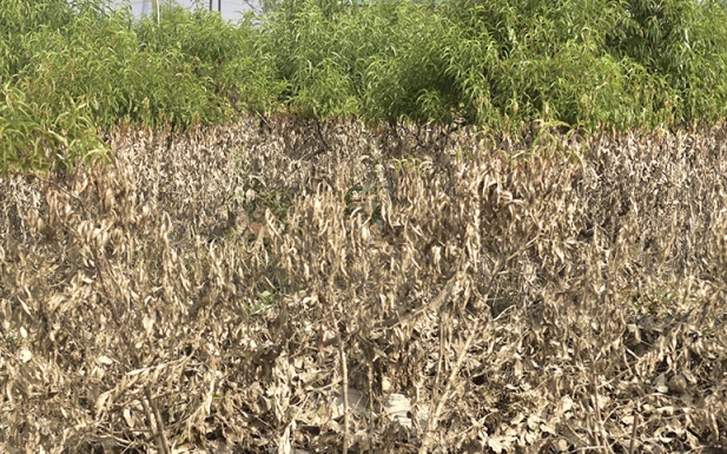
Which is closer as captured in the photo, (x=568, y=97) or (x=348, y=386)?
(x=348, y=386)

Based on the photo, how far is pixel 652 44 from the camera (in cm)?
1706

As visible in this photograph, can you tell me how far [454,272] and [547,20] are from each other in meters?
8.36

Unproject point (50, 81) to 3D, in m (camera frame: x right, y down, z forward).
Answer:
(-3.34, -1.54, 11.95)

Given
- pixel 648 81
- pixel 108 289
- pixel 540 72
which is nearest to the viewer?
pixel 108 289

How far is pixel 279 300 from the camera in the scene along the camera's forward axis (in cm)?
655

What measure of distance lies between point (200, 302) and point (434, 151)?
920 centimetres

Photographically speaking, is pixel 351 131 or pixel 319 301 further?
pixel 351 131

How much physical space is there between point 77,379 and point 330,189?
75.2 inches

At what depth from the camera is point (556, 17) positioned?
14.5m

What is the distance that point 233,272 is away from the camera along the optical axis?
256 inches

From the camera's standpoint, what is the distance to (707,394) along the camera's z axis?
7348mm

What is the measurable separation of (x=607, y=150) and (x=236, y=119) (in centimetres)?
1016

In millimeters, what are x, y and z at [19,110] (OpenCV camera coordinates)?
(-2219, -750, 7233)

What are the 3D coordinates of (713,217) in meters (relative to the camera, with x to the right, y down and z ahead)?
(2.85, -0.09, 9.71)

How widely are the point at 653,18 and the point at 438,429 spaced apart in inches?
470

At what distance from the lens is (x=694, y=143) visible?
1410 cm

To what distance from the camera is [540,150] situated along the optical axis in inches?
273

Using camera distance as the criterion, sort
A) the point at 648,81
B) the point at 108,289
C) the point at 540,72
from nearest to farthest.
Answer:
1. the point at 108,289
2. the point at 540,72
3. the point at 648,81

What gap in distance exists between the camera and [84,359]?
227 inches

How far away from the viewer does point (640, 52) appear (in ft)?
55.8

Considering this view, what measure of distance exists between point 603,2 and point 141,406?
37.3 feet

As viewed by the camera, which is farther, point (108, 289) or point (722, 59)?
point (722, 59)
